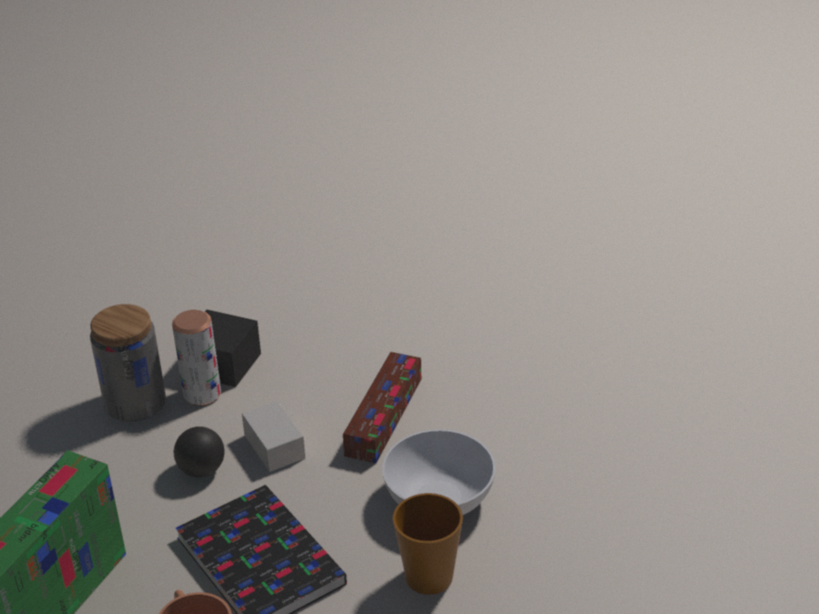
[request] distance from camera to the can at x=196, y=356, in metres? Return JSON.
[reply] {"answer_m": 1.90}
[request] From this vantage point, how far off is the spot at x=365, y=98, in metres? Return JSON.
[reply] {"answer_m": 2.67}
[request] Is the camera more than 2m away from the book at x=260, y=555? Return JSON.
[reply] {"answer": false}
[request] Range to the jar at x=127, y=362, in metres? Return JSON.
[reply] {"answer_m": 1.87}
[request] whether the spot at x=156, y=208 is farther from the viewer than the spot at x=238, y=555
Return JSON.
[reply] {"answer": true}
